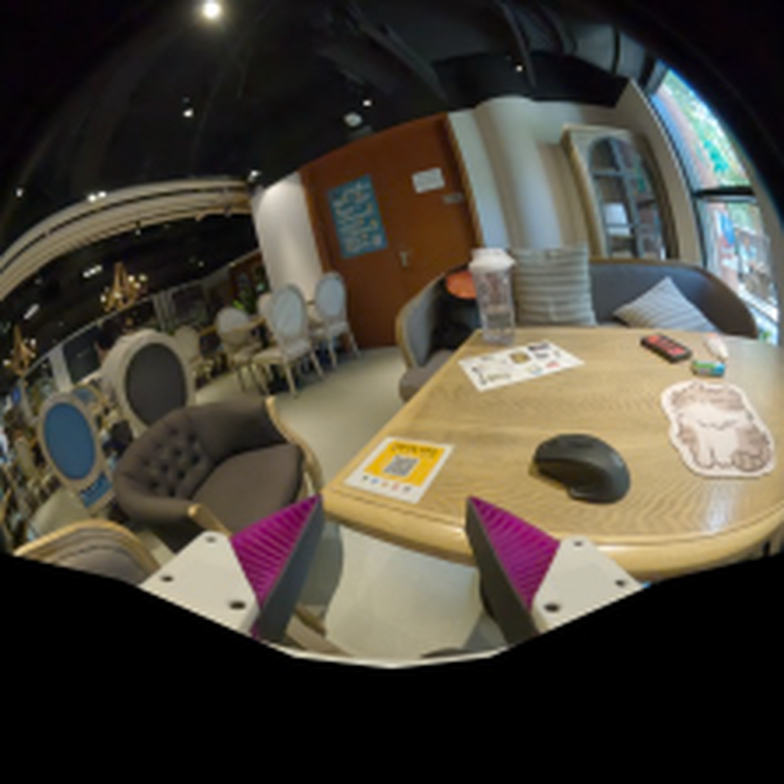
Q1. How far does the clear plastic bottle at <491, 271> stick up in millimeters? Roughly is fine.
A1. 210

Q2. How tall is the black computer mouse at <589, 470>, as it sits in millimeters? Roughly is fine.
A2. 40

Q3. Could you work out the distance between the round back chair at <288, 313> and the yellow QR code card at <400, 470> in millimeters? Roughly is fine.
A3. 2627

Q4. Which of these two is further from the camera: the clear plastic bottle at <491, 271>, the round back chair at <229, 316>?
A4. round back chair

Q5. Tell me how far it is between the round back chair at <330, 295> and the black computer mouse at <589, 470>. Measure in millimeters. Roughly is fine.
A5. 3185

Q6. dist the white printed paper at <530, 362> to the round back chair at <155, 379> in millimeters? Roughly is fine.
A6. 1602

